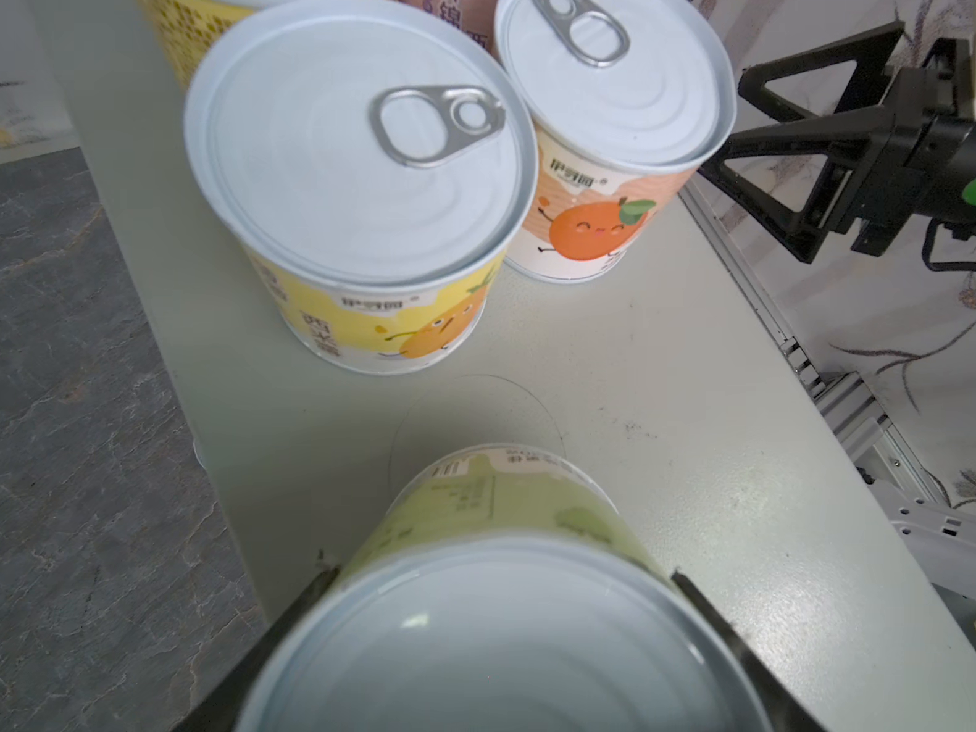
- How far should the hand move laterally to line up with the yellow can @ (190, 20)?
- 7.7 centimetres left
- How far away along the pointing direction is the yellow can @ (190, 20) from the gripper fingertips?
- about 6.7 centimetres
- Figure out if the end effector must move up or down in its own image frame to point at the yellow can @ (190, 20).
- up
